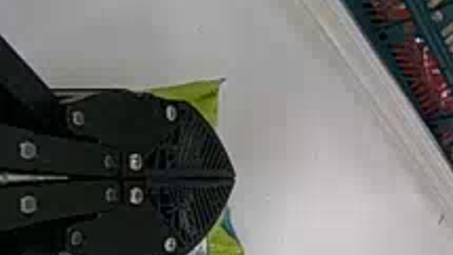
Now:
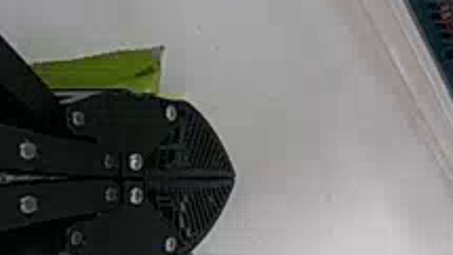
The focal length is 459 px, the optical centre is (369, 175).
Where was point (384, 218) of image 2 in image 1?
[347, 179]
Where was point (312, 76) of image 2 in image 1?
[273, 72]
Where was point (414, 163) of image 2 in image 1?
[364, 131]
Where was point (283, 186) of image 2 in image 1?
[265, 165]
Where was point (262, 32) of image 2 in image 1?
[228, 42]
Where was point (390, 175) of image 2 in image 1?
[347, 144]
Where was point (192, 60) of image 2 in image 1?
[180, 74]
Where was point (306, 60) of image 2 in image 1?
[266, 59]
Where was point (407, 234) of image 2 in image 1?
[367, 190]
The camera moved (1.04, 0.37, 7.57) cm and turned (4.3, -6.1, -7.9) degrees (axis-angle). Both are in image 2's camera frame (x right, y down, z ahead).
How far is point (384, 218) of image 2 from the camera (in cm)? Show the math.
Match in image 1: (347, 179)
Lens distortion: small
Corrected for the turn = (347, 179) rotated by (-4.3, 6.1, 7.9) degrees = (393, 214)
Disparity in x = 393 - 384 = 9 px, too small to triangulate
Depth by eye ≈ 35.0 cm
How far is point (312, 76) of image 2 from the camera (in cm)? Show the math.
Match in image 1: (273, 72)
Lens distortion: small
Corrected for the turn = (273, 72) rotated by (-4.3, 6.1, 7.9) degrees = (336, 100)
Disparity in x = 336 - 312 = 24 px
Pixels from centre = 336 - 369 = -33 px
Depth = (focal length × move right - pixels from centre × move ahead) / disparity = (459 × 1.04 - (-33) × 7.57) / 24 = (477.36 - (-249.81)) / 24 = 727.17 / 24 = 30.3 cm
